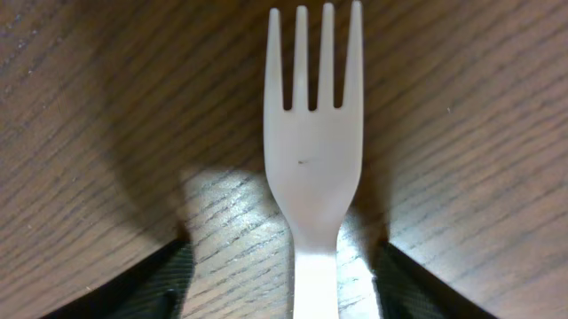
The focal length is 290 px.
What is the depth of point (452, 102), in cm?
7.4
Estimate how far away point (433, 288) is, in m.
0.065
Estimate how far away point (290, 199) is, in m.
0.081
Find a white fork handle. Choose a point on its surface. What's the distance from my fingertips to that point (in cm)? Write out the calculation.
Where the fingertips would meet: pixel (280, 263), depth ≈ 9.5 cm
White fork handle: pixel (316, 267), depth ≈ 8.9 cm
Ahead = object depth − fingertip depth = 8.9 − 9.5 = -0.6 cm
Right of the fingertips ≈ 1.1 cm
Down from the fingertips ≈ -0.1 cm
Total distance = √(ahead² + right² + down²) = √((-0.6)² + 1.1² + (-0.1)²) = 1.3 cm
